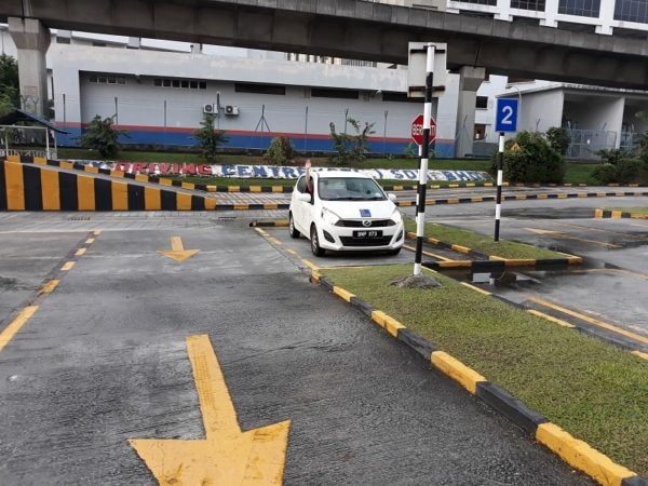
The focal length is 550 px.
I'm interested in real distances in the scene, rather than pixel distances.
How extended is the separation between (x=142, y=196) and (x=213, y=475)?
56.1 ft

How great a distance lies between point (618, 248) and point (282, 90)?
29273 mm

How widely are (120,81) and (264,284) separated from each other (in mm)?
30922

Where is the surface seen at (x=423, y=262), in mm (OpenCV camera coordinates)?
(1800, 360, 9984)

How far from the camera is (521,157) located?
29.8 meters

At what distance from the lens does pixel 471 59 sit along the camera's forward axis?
3269cm

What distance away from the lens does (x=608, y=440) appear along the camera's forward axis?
3.52m

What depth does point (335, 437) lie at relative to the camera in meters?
3.80

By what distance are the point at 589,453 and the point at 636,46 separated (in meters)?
37.0

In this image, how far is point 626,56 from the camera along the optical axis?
33.9m

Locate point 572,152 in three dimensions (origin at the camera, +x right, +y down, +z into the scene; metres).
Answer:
(18.71, -6.78, 41.66)

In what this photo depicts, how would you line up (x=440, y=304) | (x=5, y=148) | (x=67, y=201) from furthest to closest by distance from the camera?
(x=5, y=148), (x=67, y=201), (x=440, y=304)

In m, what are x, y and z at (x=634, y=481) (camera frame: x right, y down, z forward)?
(1.74, 1.34, 3.11)

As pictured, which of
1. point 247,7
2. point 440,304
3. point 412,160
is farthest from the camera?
point 412,160

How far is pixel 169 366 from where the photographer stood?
510 cm

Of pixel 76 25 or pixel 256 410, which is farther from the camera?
pixel 76 25

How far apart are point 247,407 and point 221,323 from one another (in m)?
2.27

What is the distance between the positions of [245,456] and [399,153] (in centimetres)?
3674

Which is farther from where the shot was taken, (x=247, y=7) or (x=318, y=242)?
(x=247, y=7)

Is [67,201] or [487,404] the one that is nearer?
[487,404]

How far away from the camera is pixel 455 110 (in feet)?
130

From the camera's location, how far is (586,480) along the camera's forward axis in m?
3.30

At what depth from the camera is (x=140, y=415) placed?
13.5 feet
